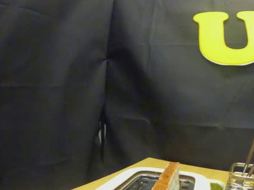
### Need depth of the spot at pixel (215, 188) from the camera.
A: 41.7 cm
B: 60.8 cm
A

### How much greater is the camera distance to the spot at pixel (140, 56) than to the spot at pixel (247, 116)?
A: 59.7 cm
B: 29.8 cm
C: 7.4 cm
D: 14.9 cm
B

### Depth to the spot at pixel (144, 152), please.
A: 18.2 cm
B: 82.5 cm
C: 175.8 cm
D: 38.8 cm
B

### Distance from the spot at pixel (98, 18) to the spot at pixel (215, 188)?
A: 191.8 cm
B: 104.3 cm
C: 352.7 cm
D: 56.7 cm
B

